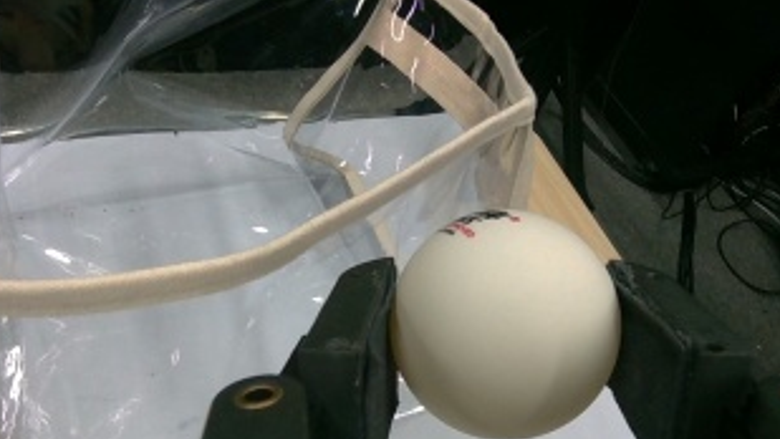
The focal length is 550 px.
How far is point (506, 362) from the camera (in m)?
0.080
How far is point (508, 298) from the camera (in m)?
0.082
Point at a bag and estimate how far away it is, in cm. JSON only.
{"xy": [243, 127], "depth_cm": 39.2}
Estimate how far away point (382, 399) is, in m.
0.081
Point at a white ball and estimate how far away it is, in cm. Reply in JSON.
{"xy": [506, 306], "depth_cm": 8.2}
